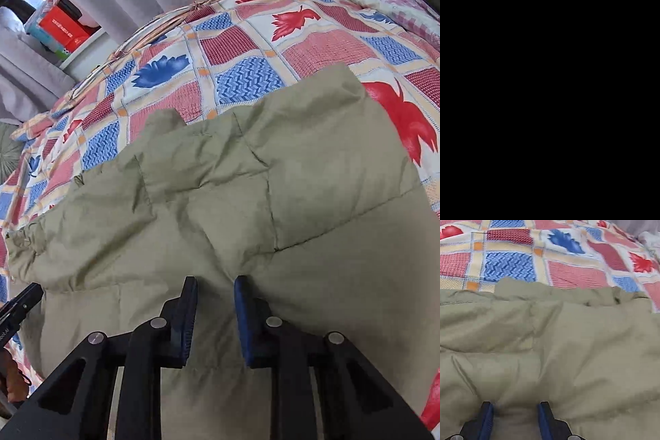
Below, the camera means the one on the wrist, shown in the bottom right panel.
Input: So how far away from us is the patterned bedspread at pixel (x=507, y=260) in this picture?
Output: Around 30.1 centimetres.
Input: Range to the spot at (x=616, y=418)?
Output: Around 13.7 centimetres.
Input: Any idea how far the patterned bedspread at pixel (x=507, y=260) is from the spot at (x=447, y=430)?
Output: Around 29.2 centimetres.
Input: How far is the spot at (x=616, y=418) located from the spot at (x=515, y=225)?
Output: Around 49.4 centimetres.
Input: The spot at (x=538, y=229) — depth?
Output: Around 42.1 centimetres.
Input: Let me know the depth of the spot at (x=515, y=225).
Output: Around 42.0 centimetres.
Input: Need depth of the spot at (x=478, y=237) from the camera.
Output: Around 29.2 centimetres.
